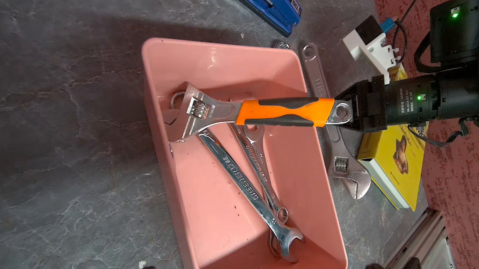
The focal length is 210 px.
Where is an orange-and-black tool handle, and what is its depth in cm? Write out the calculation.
Pixel: (306, 112)
Edge pixels: (239, 110), (330, 112)
Apparent size = sqrt((330 - 239)^2 + (112 - 110)^2) = 91 px
Physical size: about 9.3 cm
Distance = focal length * physical size / apparent size = 210 * 9.3 / 91 = 21.5 cm
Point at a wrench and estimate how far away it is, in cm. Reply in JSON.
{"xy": [344, 168], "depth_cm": 36.3}
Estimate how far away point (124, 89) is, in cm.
21.2
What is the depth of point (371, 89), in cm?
29.6
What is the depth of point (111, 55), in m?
0.209
